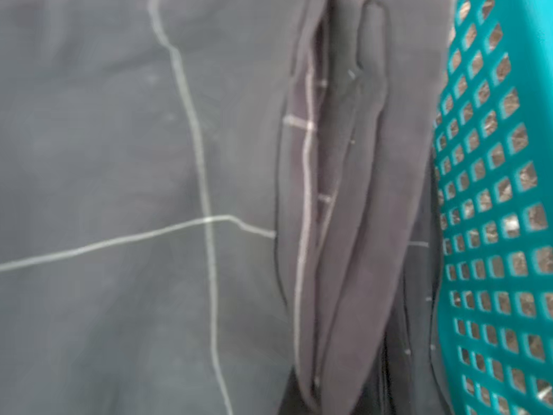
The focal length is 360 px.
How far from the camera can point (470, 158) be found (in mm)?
123

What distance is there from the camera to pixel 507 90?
9.5 cm

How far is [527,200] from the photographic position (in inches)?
3.57

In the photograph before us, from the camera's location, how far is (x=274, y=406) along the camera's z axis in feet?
0.40

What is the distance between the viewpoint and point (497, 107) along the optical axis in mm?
101

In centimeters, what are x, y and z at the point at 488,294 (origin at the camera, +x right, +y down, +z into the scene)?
(7.4, 2.8, 11.8)

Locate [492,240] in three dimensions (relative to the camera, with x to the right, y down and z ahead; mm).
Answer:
(76, 11, 117)

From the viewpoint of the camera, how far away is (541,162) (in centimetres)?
8.4

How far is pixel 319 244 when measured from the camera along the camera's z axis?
0.09 meters

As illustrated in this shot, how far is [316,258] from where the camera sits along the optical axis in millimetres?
90

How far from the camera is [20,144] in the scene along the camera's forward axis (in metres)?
0.11

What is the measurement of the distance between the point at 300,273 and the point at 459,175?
84mm

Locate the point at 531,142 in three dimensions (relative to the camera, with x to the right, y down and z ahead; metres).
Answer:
(0.069, -0.016, 0.087)

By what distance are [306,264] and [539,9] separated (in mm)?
86
